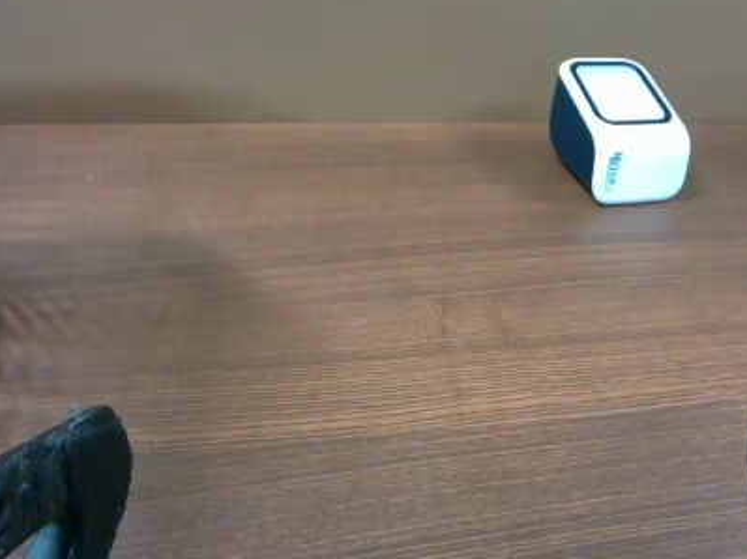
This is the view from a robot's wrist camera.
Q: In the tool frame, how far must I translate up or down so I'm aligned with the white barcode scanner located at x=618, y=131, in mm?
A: 73mm down
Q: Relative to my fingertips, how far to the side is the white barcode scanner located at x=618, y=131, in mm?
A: 136mm right
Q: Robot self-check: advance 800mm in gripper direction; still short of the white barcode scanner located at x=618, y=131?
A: no
